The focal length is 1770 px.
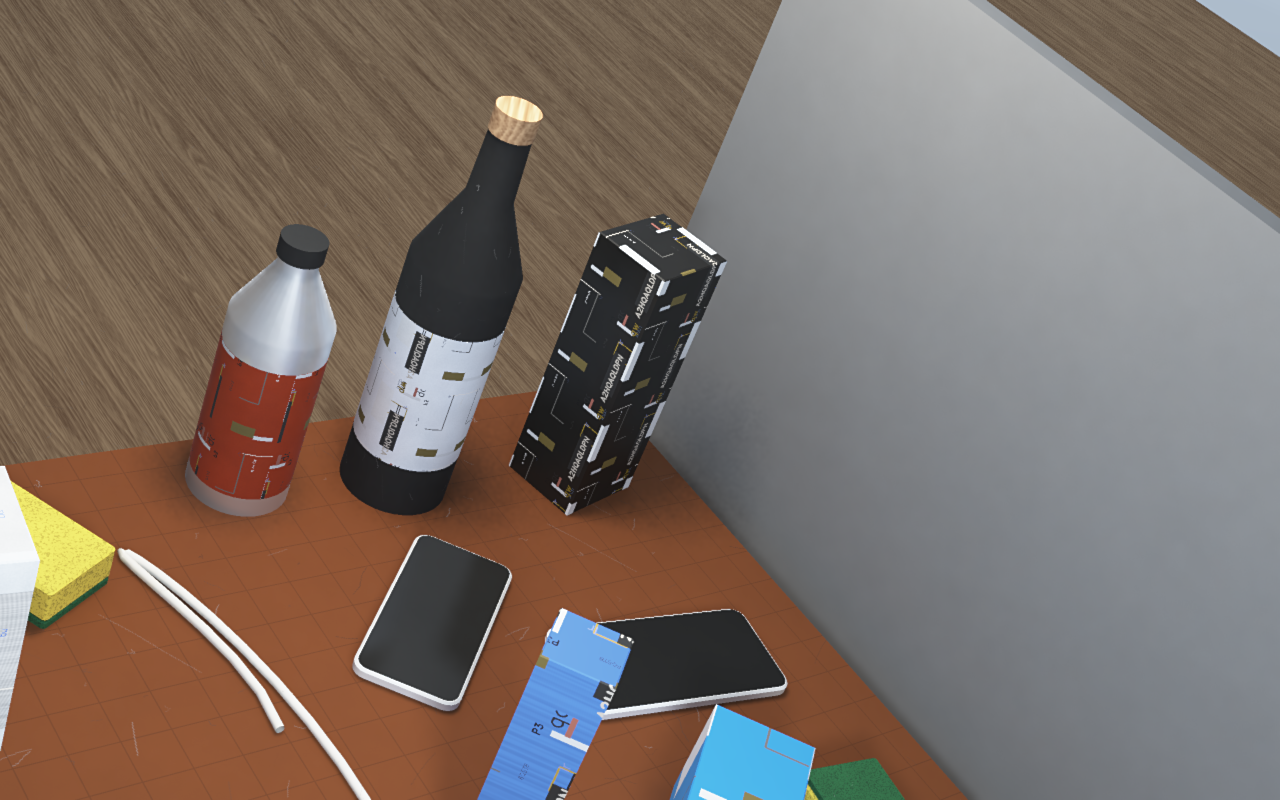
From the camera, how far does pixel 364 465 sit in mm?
1203

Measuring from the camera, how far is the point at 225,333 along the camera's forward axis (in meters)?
1.103

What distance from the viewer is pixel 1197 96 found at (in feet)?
15.367

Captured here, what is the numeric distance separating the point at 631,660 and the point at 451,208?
1.041 ft

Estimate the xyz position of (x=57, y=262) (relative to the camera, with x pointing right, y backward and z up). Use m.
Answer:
(-0.784, -2.387, 0.185)

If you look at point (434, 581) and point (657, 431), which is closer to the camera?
point (434, 581)

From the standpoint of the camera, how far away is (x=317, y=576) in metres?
1.141

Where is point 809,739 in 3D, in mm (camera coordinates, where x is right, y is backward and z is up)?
(113, -1178, -225)

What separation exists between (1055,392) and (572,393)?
332 millimetres

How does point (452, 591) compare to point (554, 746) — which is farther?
point (452, 591)

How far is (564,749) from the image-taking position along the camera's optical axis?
0.905 metres

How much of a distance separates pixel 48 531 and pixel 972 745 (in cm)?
62.9

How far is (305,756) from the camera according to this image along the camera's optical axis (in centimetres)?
101.9

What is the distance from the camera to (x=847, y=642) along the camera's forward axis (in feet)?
4.298

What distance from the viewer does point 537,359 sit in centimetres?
259.8

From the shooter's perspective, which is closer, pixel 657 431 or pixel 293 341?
pixel 293 341

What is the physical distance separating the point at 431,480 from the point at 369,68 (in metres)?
2.087
